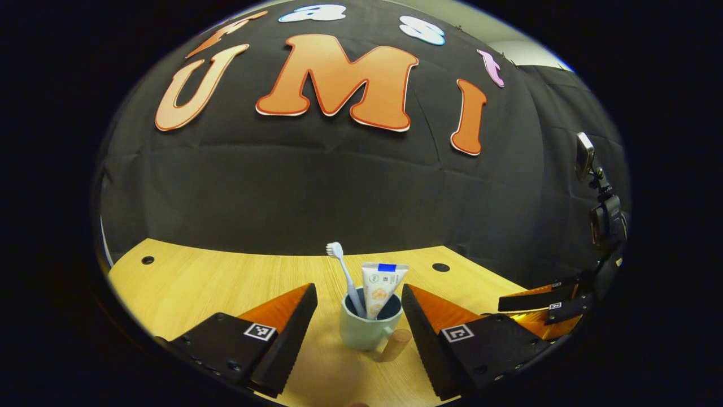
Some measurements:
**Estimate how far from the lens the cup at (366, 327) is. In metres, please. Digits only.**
0.175

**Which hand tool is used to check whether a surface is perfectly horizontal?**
A spirit level.

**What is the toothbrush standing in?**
The toothbrush is standing in the cup, next to the tube.

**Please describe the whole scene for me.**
A wooden table stands in front of a dark fabric backdrop decorated with large colourful letters. On the table is a pale cup holding a toothbrush and a tube, with the two gripper fingers reaching in on either side. Some black equipment can be seen at the right.

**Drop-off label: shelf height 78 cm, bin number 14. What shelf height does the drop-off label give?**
The label gives a shelf height of 78 cm.

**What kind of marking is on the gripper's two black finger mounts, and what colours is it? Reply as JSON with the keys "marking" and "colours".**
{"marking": "square printed tag", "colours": ["black", "white"]}

